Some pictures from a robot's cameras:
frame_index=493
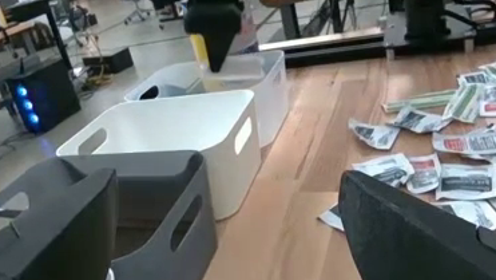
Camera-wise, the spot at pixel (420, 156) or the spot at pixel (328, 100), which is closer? spot at pixel (420, 156)
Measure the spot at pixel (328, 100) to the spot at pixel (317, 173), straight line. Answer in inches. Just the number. 7.3
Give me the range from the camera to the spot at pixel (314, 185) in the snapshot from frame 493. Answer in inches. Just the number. 17.5
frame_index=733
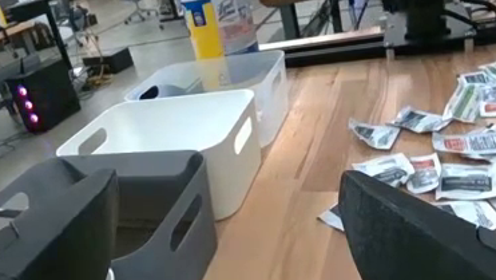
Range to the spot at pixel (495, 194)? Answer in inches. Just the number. 14.6
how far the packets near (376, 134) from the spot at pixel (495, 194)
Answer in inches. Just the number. 5.9
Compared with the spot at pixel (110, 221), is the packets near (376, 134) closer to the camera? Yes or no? No
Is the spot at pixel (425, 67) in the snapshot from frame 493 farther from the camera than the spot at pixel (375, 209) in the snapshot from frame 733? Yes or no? Yes
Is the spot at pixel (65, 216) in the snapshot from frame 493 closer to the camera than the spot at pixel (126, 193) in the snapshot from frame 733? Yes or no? Yes
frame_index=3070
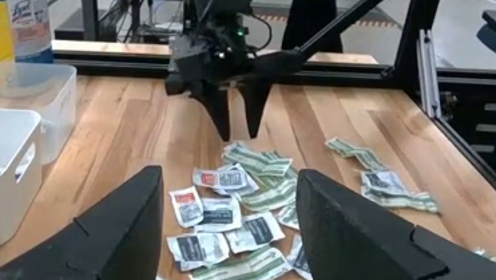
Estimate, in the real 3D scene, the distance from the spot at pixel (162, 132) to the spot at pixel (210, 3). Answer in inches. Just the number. 8.1
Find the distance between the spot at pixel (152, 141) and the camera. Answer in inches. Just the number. 22.7
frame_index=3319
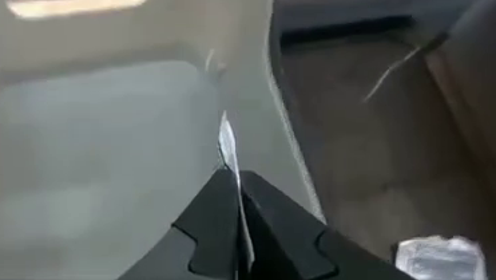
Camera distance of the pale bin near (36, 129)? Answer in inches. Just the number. 7.5
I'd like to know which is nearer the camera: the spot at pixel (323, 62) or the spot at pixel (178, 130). spot at pixel (178, 130)
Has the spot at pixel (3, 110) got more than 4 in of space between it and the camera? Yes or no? Yes
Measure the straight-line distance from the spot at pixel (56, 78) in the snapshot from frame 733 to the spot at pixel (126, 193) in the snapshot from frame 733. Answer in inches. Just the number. 130.9
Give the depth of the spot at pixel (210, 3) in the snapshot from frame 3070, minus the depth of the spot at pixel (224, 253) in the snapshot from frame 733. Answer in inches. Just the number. 3.8
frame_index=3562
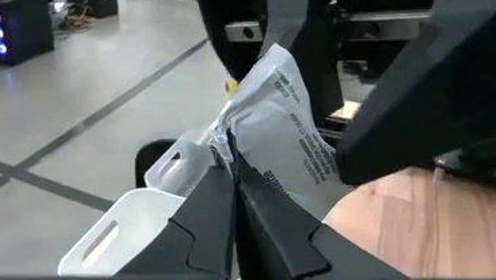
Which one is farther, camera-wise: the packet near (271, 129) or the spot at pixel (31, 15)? spot at pixel (31, 15)
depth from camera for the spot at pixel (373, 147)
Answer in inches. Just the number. 4.1
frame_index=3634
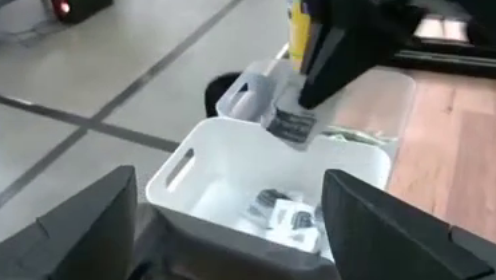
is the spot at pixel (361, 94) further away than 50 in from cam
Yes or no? No
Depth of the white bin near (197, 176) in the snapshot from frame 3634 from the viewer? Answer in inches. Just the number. 18.3
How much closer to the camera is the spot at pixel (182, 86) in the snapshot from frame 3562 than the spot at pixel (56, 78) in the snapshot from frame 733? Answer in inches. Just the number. 19.3
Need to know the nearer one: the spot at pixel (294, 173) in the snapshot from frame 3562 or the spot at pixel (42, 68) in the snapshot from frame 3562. spot at pixel (294, 173) in the snapshot from frame 3562
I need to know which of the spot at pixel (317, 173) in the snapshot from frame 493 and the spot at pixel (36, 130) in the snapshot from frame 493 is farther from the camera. spot at pixel (36, 130) in the snapshot from frame 493
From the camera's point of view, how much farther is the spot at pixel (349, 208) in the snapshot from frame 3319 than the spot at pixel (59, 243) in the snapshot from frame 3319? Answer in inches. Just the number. 1.8
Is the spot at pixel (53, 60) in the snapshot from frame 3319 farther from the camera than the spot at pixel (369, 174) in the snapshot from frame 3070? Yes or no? No
